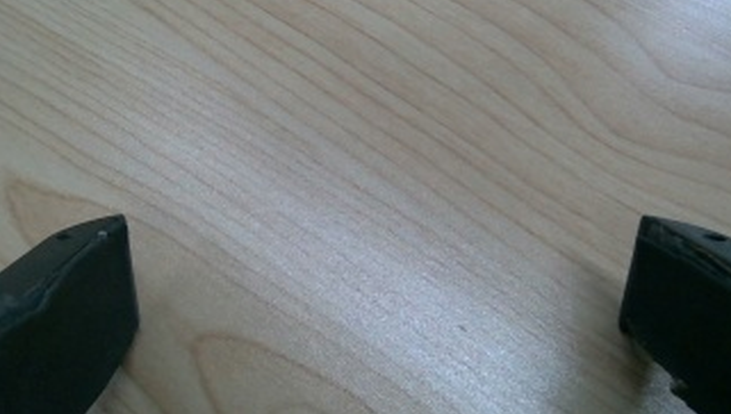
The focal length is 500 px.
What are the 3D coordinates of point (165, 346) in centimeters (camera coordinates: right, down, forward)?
(-3.8, 2.7, 9.2)

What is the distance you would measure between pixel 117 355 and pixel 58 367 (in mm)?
18

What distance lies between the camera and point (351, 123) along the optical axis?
0.384ft

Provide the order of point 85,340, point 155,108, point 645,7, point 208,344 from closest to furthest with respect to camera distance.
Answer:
point 85,340 → point 208,344 → point 155,108 → point 645,7

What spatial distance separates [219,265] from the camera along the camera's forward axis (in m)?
0.100

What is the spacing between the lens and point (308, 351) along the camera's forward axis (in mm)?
94

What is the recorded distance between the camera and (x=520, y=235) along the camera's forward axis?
0.107m

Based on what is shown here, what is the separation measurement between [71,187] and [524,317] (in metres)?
0.100

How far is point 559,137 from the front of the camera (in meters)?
0.118

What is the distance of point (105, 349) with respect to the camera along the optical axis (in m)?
0.072

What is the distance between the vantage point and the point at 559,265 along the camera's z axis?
10.4 centimetres

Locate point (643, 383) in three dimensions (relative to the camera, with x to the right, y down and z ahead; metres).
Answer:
(0.051, 0.033, 0.095)

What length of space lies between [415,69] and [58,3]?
0.326ft

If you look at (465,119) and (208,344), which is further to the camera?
(465,119)

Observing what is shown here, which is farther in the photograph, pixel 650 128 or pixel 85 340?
pixel 650 128

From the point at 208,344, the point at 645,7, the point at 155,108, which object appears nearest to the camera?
the point at 208,344

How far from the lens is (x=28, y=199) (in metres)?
0.104

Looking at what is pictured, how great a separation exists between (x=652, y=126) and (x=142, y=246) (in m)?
0.120

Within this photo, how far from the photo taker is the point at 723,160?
0.387ft

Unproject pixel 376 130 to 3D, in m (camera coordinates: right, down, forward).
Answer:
(0.003, -0.018, 0.117)

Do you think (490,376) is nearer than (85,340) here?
No

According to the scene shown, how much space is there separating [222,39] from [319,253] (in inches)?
2.56
